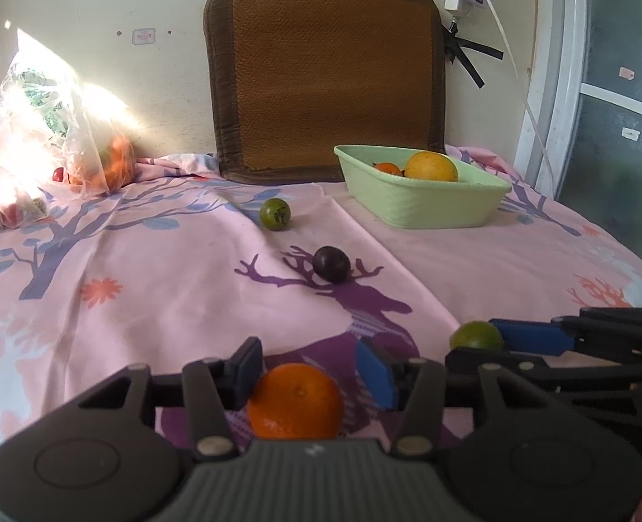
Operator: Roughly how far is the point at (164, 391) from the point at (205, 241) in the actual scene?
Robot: Somewhere around 19.7 cm.
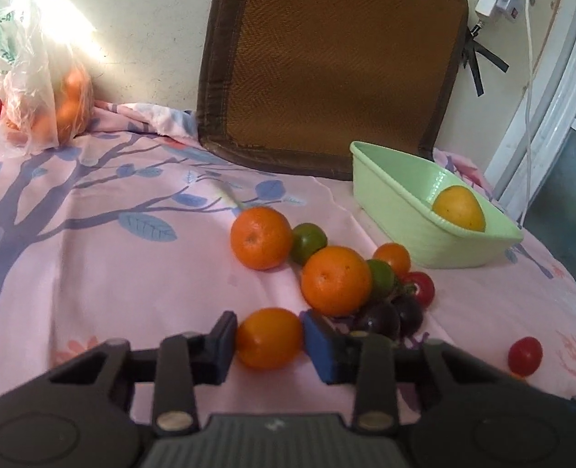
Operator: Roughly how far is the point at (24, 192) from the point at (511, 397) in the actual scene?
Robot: Somewhere around 28.4 cm.
